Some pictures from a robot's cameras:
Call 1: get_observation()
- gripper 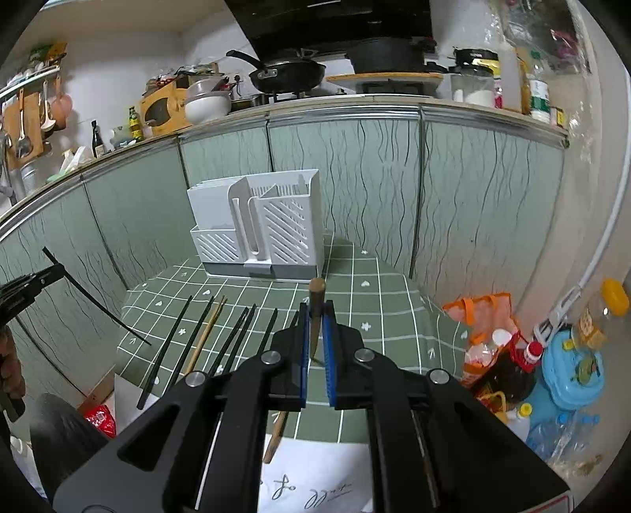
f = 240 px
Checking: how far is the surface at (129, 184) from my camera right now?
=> 26.3 inches
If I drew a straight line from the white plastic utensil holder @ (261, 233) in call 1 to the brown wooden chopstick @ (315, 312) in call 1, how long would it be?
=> 11.9 inches
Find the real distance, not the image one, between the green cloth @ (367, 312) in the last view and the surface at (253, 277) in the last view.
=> 8.6 inches
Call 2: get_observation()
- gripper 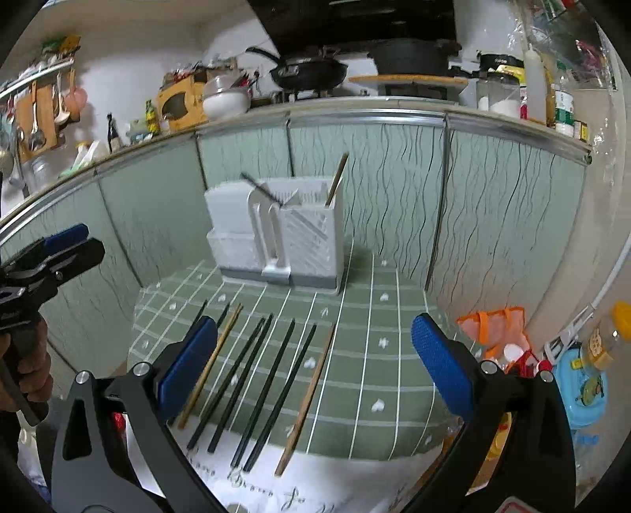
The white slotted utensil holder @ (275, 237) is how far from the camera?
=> 15.2 inches
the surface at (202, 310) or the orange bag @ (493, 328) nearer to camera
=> the surface at (202, 310)
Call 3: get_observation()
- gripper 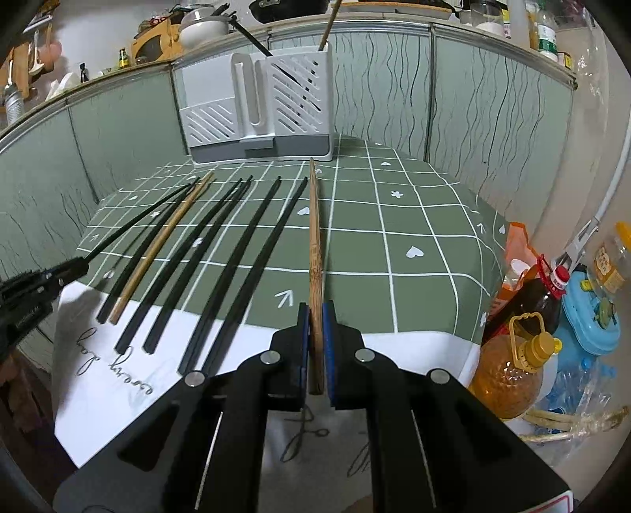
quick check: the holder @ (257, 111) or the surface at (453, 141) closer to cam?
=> the holder @ (257, 111)
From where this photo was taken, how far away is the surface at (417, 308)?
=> 5.8 inches
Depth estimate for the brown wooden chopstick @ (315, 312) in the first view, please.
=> 4.6 inches
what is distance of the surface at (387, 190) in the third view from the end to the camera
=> 24.8 inches
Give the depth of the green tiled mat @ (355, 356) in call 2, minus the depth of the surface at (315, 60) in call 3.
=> 2.9 inches
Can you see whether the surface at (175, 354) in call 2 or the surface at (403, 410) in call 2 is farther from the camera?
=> the surface at (403, 410) in call 2
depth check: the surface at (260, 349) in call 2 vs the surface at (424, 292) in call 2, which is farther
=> the surface at (424, 292) in call 2
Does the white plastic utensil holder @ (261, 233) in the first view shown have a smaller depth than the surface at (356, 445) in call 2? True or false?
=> false
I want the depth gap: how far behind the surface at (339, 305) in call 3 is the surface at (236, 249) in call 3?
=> 1.7 inches
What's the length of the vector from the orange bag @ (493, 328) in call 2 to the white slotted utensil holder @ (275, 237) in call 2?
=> 24.4 inches
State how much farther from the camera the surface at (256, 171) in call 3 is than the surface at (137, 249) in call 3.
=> 4.5 inches
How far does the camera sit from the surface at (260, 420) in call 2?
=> 9.4 inches
